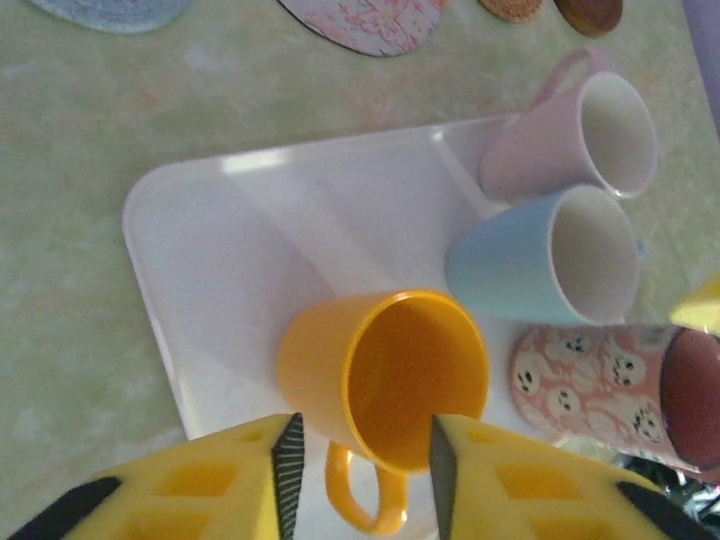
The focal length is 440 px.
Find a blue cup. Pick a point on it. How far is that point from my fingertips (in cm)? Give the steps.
Where the fingertips would meet: at (365, 407), depth ≈ 9.5 cm
Blue cup: at (583, 236), depth ≈ 29.4 cm
Forward = object depth − fingertip depth = 29.4 − 9.5 = 19.9 cm
Right of the fingertips ≈ 14.8 cm
Down from the fingertips ≈ -5.2 cm
Total distance = √(forward² + right² + down²) = √(19.9² + 14.8² + (-5.2)²) = 25.3 cm
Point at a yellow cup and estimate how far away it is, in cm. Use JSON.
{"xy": [371, 365], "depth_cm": 28.4}
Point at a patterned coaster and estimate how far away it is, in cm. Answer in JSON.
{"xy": [371, 27], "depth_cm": 32.6}
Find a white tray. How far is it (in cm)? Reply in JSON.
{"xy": [241, 239], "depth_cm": 26.3}
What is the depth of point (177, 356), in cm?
23.8
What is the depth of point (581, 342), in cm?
30.5
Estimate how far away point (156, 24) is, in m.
0.25
